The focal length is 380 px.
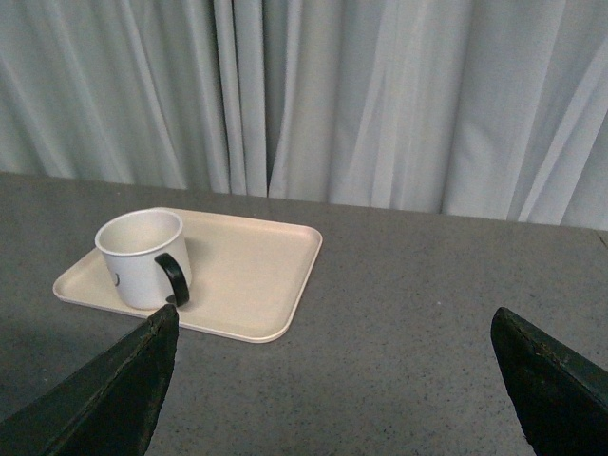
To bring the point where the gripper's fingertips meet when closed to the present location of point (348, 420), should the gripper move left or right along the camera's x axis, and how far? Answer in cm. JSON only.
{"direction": "right", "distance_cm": 3.0}

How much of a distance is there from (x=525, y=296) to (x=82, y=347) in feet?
1.659

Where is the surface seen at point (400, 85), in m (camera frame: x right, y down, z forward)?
(0.131, -0.200, 0.514)

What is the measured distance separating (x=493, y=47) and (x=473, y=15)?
0.049 metres

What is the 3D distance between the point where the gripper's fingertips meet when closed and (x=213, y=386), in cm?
29.7

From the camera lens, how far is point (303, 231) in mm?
571

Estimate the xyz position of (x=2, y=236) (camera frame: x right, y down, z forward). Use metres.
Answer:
(-0.474, 0.005, 0.587)

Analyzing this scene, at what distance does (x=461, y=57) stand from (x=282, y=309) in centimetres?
40.5

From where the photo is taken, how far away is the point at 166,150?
67.6 centimetres

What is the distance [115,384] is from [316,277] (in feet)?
1.381

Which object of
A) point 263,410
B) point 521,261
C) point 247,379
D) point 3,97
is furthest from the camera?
point 3,97

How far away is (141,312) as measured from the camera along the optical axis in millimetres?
437

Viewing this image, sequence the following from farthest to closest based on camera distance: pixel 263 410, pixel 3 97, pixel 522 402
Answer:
pixel 3 97
pixel 263 410
pixel 522 402

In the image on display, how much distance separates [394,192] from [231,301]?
32.9 cm

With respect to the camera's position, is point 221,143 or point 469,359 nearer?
point 469,359

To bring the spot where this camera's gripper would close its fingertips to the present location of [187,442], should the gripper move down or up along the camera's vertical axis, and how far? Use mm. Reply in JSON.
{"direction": "down", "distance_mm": 151}

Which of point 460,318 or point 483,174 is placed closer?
point 460,318

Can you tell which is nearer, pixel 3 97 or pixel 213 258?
pixel 213 258

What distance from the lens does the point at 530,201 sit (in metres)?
0.561

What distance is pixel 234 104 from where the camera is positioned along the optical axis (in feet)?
1.945

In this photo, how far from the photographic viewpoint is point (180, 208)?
66.0 cm

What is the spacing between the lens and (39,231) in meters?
0.600

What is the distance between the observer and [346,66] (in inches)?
20.52

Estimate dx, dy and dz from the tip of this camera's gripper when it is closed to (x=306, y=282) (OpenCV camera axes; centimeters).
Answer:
(-0.5, 4.0, 37.1)

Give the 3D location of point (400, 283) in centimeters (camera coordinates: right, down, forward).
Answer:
(12.1, 6.4, 47.5)

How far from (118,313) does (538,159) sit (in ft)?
1.910

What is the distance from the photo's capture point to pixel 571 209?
56.4 centimetres
